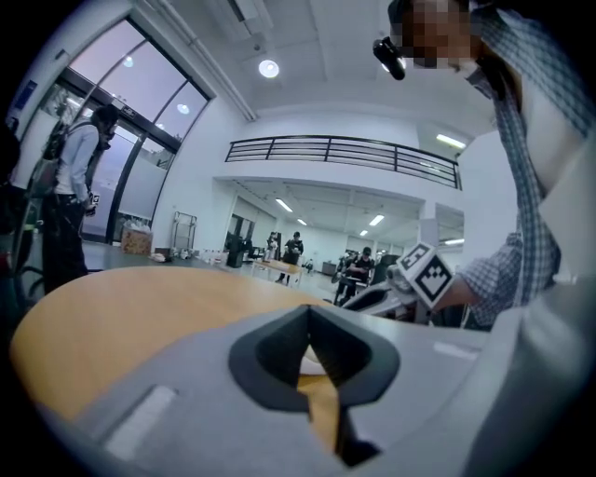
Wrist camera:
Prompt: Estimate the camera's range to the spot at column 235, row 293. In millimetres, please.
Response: That's 494 millimetres.

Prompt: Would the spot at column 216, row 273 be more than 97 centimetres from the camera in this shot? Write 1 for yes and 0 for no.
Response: 0

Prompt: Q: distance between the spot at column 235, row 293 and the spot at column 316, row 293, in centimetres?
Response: I'd say 320.0 centimetres.

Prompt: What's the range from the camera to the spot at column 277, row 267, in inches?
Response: Depth: 105.4 inches.

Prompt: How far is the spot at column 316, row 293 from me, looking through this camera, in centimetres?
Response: 338.1 centimetres from the camera.

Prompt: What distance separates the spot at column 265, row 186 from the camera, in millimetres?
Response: I'd estimate 3669 millimetres.

